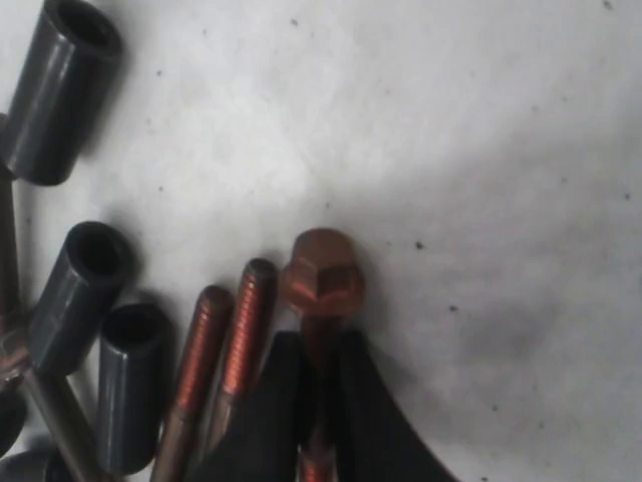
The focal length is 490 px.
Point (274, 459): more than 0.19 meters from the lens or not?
No

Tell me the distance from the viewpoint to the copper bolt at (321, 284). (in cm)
Somewhere near 9.2 centimeters.

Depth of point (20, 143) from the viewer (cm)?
The depth is 10.3 centimeters.

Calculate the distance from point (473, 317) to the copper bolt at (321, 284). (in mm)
Estimated: 31 millimeters.

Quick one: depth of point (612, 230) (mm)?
Maybe 85 millimeters.

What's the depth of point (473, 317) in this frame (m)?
The camera is 0.098 meters from point (473, 317).

